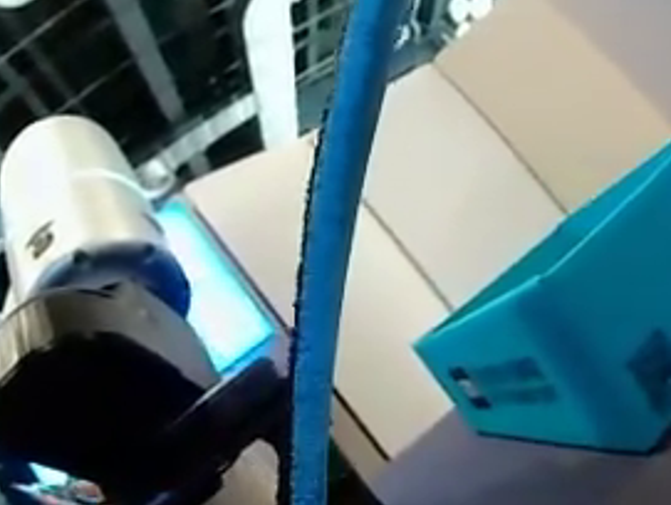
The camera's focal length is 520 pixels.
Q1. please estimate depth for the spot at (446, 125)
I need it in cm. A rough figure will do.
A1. 246 cm.

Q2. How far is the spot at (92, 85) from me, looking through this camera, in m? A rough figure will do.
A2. 4.90 m.

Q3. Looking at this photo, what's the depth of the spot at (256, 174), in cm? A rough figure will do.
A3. 217 cm.

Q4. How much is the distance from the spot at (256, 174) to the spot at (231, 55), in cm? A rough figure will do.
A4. 395 cm.

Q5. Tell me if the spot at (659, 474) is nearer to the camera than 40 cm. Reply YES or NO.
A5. YES.

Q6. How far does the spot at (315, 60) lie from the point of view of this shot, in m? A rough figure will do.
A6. 6.16 m.

